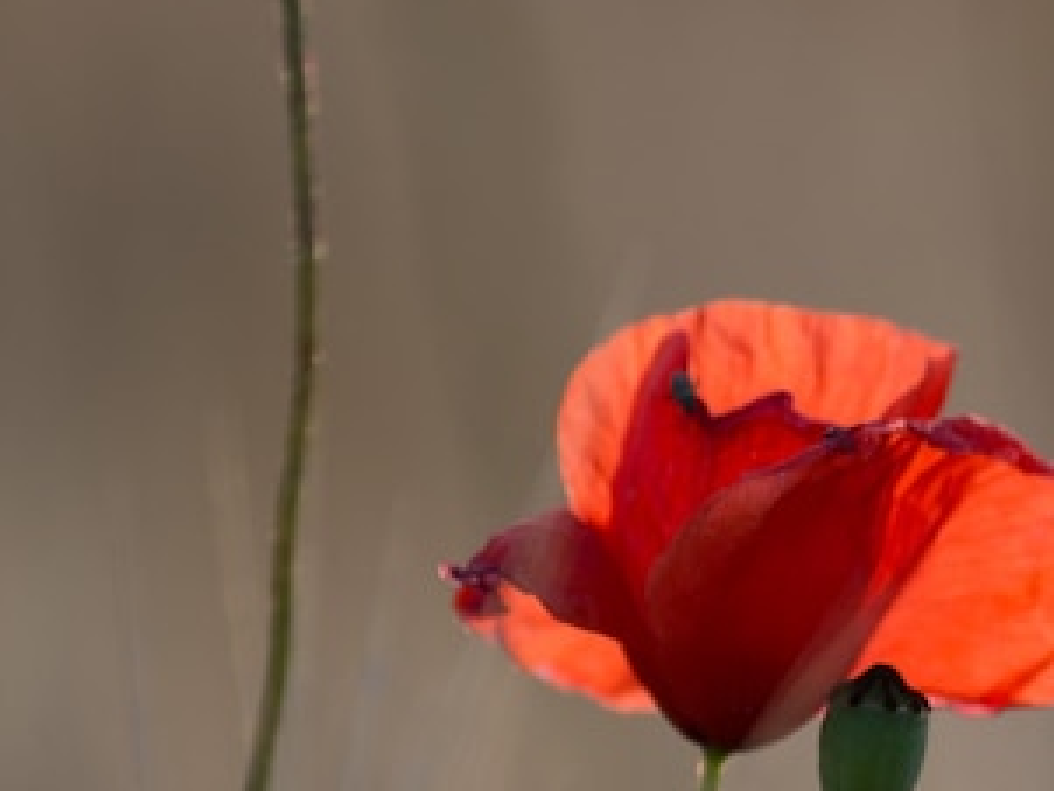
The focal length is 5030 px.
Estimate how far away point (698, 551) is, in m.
0.411
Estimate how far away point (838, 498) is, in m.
0.407
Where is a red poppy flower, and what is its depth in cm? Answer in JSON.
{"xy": [793, 533], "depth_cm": 40.8}
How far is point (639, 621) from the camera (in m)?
0.420
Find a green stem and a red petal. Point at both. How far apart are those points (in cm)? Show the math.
Green stem: at (281, 523), depth ≈ 37.3 cm
Red petal: at (740, 376), depth ≈ 42.9 cm
Gap in the image plane ≈ 3.7 cm
Depth gap = 42.9 − 37.3 = 5.6 cm
Distance = √(gap in the image plane² + depth gap²) = √(3.7² + 5.6²) = 6.7 cm
